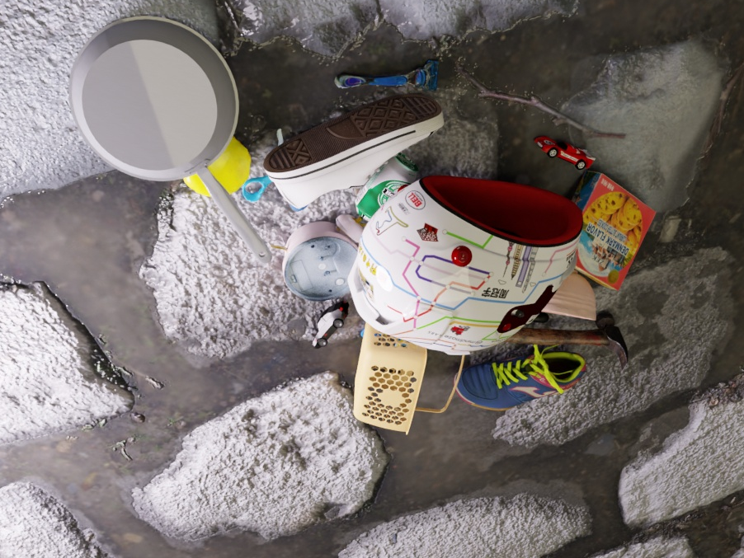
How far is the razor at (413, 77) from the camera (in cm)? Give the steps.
Edge pixels: (335, 77), (437, 76)
Real size across the view ≈ 13.5 cm
Size in pixels = √((437 - 335)² + (77 - 76)²) = 102 px
Focal length ≈ 760 px
Distance = focal length × real size / size in pixels = 760 × 13.5 / 102 = 100.6 cm
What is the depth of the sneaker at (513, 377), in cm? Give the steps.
Edge pixels: (459, 395), (584, 359)
Real size across the view ≈ 23.2 cm
Size in pixels = √((584 - 459)² + (395 - 359)²) = 130 px
Distance = focal length × real size / size in pixels = 760 × 23.2 / 130 = 135.6 cm
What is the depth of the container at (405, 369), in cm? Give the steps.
Edge pixels: (357, 364), (453, 395)
Real size across the view ≈ 16.6 cm
Size in pixels = √((453 - 357)² + (395 - 364)²) = 101 px
Distance = focal length × real size / size in pixels = 760 × 16.6 / 101 = 124.9 cm
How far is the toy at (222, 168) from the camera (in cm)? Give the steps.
Edge pixels: (195, 192), (248, 149)
Real size across the view ≈ 9.0 cm
Size in pixels = √((248 - 195)² + (192 - 149)²) = 68 px
Distance = focal length × real size / size in pixels = 760 × 9.0 / 68 = 100.6 cm
